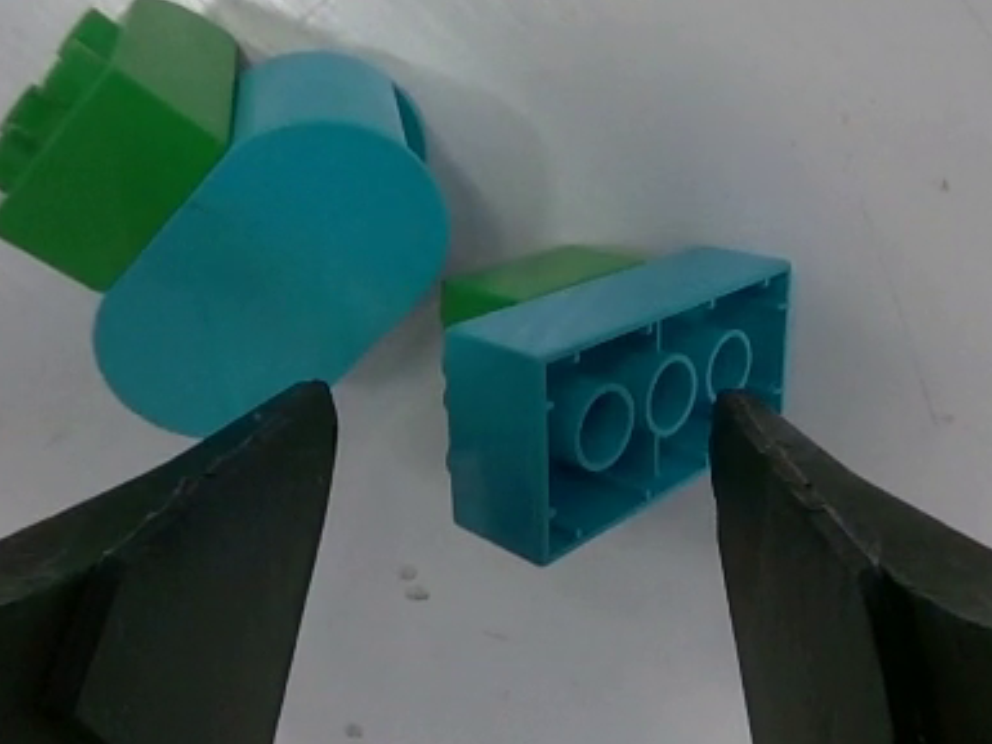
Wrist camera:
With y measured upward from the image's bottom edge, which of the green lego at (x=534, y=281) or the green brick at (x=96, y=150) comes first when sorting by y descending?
the green brick
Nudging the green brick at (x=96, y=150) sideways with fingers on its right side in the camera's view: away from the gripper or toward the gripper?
away from the gripper
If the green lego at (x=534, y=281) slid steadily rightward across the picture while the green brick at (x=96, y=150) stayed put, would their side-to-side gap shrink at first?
no
